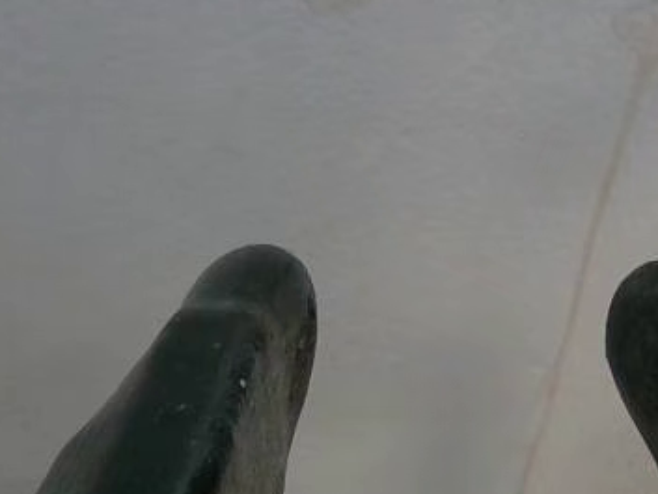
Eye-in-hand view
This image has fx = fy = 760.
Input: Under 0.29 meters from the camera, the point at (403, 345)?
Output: no
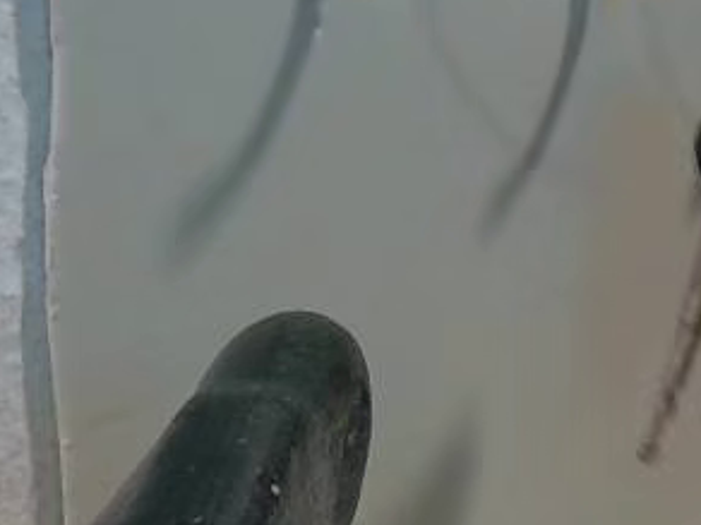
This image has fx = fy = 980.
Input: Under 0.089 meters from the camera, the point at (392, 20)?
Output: no
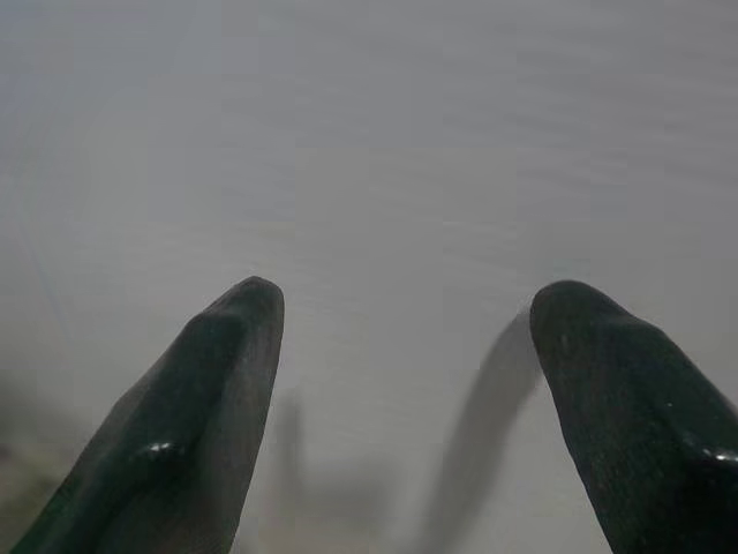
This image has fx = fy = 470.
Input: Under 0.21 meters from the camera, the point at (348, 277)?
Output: yes
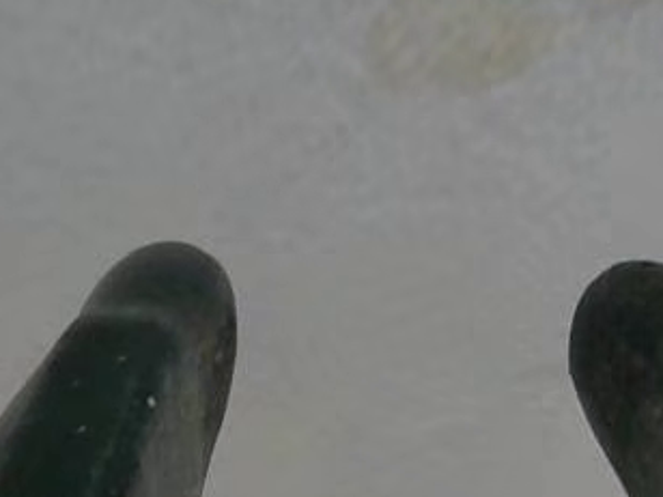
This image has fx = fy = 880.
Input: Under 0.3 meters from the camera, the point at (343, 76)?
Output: yes
